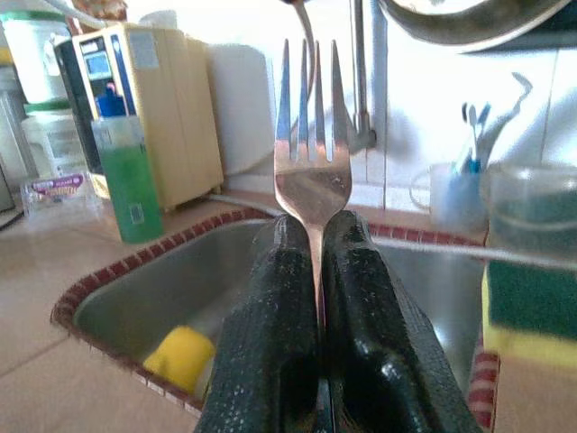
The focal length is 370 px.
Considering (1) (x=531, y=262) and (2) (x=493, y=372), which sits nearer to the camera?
(2) (x=493, y=372)

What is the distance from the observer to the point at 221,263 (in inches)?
22.64

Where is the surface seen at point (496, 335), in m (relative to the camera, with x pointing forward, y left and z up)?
(0.258, -0.149, -0.089)

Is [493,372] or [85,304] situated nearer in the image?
[493,372]

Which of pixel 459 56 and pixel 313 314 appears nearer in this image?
pixel 313 314

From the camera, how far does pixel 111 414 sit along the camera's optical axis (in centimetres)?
23.8

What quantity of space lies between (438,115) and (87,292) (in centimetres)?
47.8

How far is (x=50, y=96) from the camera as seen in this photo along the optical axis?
0.695 m

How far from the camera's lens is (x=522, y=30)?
35.9 cm

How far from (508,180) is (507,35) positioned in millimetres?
149

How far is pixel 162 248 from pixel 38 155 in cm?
43.0

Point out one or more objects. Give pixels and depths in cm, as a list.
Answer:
- fork (312, 188): 10.9 cm

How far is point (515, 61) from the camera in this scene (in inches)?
16.09

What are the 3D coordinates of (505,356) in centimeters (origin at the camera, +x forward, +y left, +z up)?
(25.5, -15.5, -10.4)

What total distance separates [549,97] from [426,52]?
147 millimetres

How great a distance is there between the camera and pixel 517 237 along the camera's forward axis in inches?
14.16

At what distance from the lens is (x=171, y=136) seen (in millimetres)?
569

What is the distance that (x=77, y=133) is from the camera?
2.357ft
